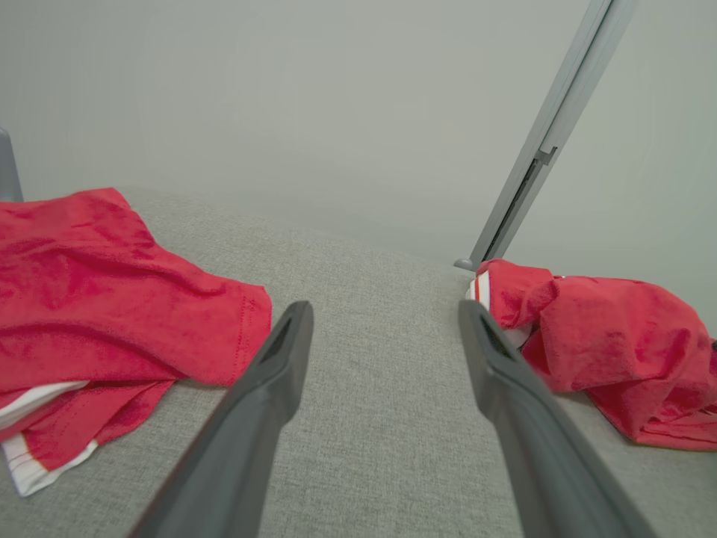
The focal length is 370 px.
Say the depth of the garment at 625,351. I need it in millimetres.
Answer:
Roughly 227 millimetres.
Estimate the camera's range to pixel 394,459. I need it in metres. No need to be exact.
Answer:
0.19 metres from the camera.
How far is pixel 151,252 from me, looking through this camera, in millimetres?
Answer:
It's roughly 216 millimetres from the lens.
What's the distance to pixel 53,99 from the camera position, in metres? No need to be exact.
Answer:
Roughly 0.69 metres.
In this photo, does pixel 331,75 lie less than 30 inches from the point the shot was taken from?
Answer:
Yes
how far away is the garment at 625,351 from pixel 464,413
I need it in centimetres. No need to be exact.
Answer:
12 centimetres or so.
